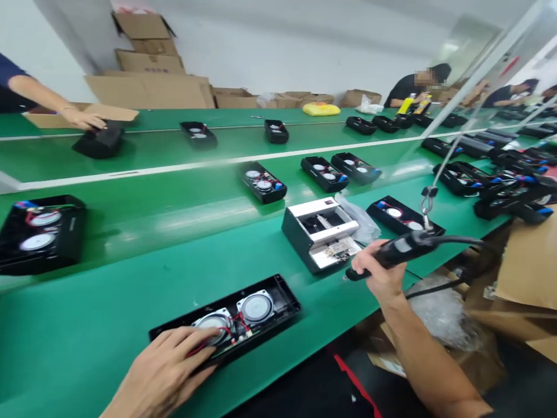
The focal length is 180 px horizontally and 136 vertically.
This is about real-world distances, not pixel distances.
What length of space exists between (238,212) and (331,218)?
0.311 meters

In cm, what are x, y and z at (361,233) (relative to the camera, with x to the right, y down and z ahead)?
(18.1, 7.1, 38.0)

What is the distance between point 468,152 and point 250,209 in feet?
4.764

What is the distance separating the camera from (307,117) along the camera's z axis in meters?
1.322

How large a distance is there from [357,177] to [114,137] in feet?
3.254

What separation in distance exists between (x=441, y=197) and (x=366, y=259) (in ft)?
2.306

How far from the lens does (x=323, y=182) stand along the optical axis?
25.74 inches

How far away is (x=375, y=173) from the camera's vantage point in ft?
2.294

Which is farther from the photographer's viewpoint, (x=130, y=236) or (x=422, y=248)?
(x=130, y=236)

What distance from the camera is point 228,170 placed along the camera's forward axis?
66.0cm

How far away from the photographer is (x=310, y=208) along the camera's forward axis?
41.1 cm

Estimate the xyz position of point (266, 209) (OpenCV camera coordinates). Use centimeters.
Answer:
(-4.0, 0.3, 63.0)

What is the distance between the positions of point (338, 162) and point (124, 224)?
798 mm

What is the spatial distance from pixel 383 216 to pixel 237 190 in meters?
0.502

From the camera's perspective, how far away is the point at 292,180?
2011mm

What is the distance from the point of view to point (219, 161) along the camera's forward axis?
70.2 centimetres

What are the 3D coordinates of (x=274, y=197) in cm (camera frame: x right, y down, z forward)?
(-1.2, -5.0, 61.1)

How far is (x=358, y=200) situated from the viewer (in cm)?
69.8

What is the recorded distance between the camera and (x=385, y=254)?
0.843 feet
